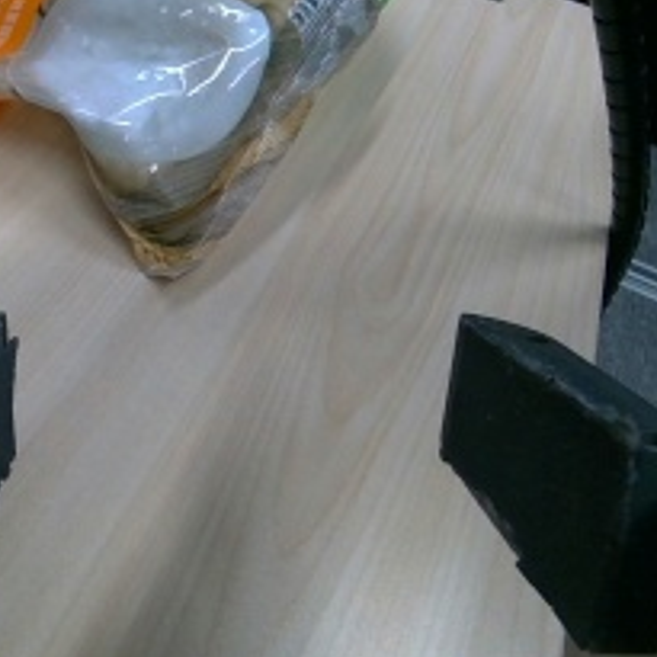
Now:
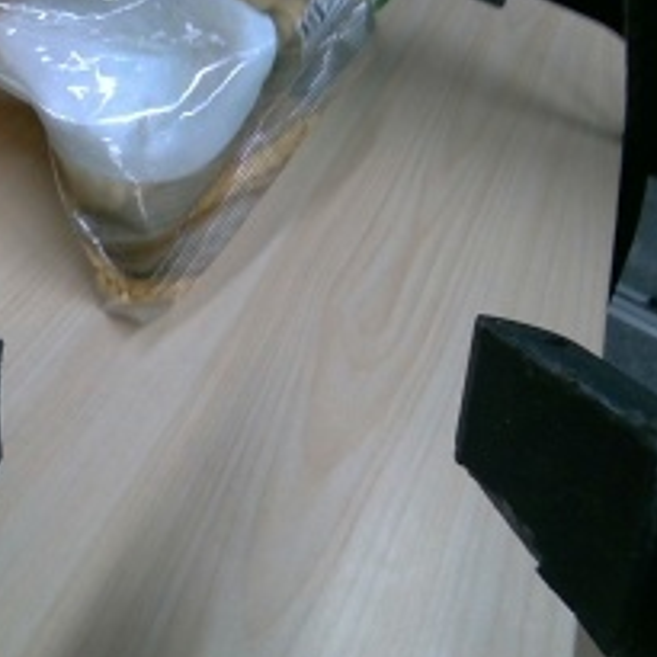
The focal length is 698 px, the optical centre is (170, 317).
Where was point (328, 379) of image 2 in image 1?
[344, 342]
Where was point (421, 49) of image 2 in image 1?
[424, 44]
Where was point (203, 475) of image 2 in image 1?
[236, 425]
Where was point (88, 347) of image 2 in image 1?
[130, 322]
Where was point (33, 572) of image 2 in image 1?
[94, 506]
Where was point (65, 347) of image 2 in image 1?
[110, 322]
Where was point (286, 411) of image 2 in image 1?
[307, 370]
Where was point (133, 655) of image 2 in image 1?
[182, 571]
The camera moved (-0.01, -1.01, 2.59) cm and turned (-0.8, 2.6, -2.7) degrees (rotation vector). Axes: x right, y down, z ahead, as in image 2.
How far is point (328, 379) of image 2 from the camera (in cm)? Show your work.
In image 1: (344, 342)
Lens distortion: small
Without the rotation = (344, 342) rotated by (0.8, -2.6, 2.7) degrees = (310, 339)
Shift in y = 339 − 379 = -40 px
Pixels from centre = 339 − 317 = 22 px
Depth = (focal length × move down − pixels from centre × move ahead) ÷ shift = (698 × (-1.01) − 22 × 2.59) ÷ (-40) = (-704.98 − 56.98) ÷ (-40) = -761.96 ÷ (-40) = 19.0 cm
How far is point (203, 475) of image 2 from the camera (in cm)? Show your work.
In image 1: (236, 425)
Lens distortion: small
Without the rotation = (236, 425) rotated by (0.8, -2.6, 2.7) degrees = (199, 417)
Shift in y = 417 − 475 = -58 px
Pixels from centre = 417 − 317 = 100 px
Depth = (focal length × move down − pixels from centre × move ahead) ÷ shift = (698 × (-1.01) − 100 × 2.59) ÷ (-58) = (-704.98 − 259) ÷ (-58) = -963.98 ÷ (-58) = 16.6 cm
